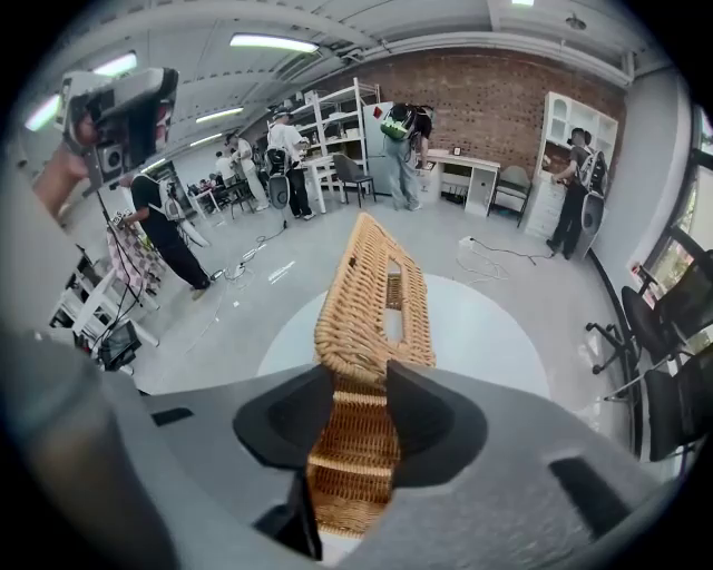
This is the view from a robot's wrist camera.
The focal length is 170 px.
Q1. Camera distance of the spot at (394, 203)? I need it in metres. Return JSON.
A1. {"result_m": 2.375}

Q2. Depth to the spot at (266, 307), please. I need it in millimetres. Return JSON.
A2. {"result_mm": 1300}

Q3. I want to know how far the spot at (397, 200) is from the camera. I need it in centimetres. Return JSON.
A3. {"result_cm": 232.5}

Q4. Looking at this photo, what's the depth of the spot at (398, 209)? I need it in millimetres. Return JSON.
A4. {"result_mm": 2384}

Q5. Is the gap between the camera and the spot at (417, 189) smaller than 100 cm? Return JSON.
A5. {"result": false}

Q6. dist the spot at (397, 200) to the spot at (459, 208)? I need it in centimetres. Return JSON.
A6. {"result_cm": 100.9}

